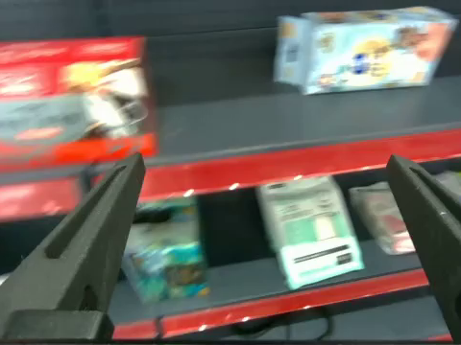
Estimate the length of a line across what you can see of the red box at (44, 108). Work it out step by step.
True size ≈ 13.9 cm
Edge pixels: (42, 42), (47, 166)
Size in pixels = √((47 - 42)² + (166 - 42)²) = 124 px
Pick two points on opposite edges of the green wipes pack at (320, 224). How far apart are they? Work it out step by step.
True size ≈ 19.0 cm
Edge pixels: (271, 239), (348, 216)
Size in pixels = √((348 - 271)² + (239 - 216)²) = 80 px
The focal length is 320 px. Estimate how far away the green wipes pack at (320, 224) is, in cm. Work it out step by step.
Depth = focal length · true size / size in pixels = 320 · 19.0 / 80 = 76.0 cm
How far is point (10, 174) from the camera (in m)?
0.369
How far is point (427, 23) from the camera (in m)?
0.441
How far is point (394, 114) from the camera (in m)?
0.444
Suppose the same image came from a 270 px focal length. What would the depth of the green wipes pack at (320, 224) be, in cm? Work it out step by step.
Depth = focal length · true size / size in pixels = 270 · 19.0 / 80 = 64.1 cm
